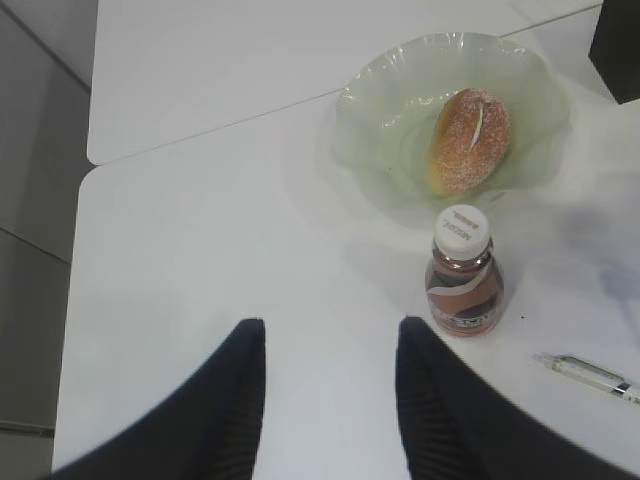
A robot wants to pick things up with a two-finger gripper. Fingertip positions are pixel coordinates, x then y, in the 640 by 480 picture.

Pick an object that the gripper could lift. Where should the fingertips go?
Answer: [[415, 262], [513, 260]]

